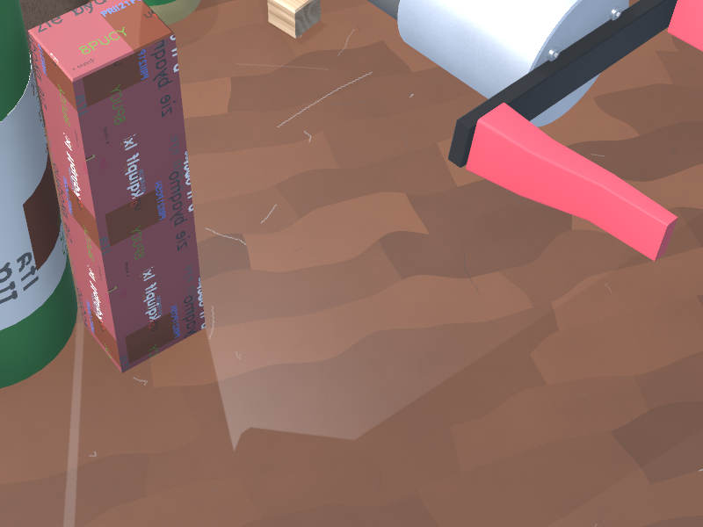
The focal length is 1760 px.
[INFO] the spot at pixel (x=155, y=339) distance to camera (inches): 31.1
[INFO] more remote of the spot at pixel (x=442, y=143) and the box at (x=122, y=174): spot at pixel (x=442, y=143)
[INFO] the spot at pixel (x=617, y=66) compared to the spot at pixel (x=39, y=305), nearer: spot at pixel (x=39, y=305)
